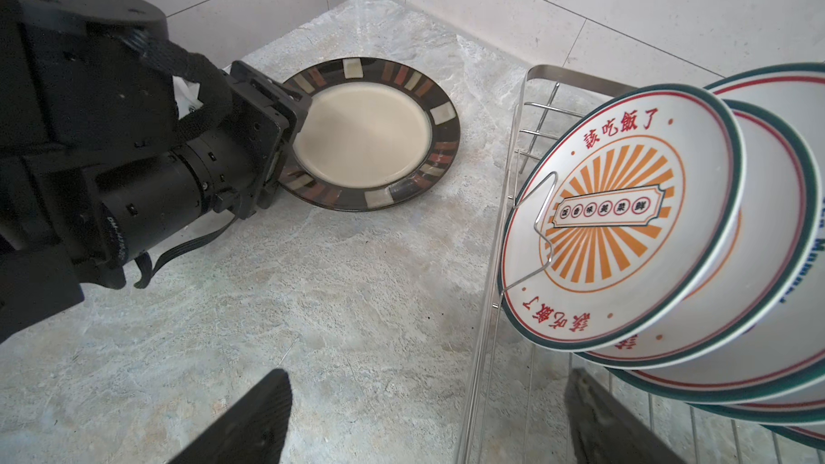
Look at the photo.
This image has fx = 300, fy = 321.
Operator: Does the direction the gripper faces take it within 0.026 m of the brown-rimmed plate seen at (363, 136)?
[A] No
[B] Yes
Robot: A
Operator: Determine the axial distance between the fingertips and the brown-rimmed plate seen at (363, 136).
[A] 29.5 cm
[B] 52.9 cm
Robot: A
